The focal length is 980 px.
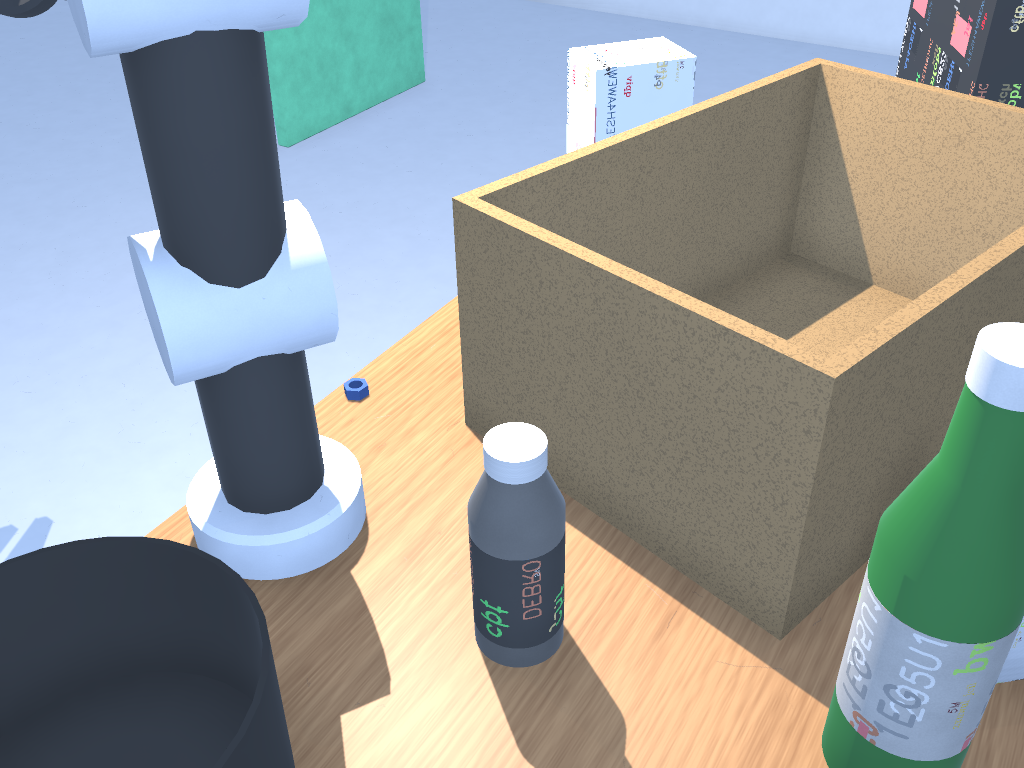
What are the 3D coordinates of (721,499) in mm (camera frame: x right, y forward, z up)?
(109, 510, -60)

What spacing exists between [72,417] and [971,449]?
179.6 cm

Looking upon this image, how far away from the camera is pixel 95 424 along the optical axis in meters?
1.824

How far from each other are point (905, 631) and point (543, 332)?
0.262 meters

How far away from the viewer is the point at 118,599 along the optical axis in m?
0.477

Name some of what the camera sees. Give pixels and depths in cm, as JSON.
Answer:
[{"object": "nut", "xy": [356, 389], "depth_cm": 70.2}]

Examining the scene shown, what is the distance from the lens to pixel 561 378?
22.55 inches

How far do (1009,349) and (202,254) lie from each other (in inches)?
13.33

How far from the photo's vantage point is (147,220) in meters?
2.536

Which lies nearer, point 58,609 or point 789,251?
point 58,609

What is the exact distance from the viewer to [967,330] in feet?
1.691

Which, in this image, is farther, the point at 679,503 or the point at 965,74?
the point at 965,74

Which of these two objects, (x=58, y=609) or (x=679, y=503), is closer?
(x=58, y=609)

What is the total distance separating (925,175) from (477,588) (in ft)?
1.625

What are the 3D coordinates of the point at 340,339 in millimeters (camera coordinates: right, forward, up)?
(-359, 2049, 93)

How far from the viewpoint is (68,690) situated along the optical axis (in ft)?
1.625

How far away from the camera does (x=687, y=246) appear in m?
0.755

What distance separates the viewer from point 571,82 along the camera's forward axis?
84.9cm
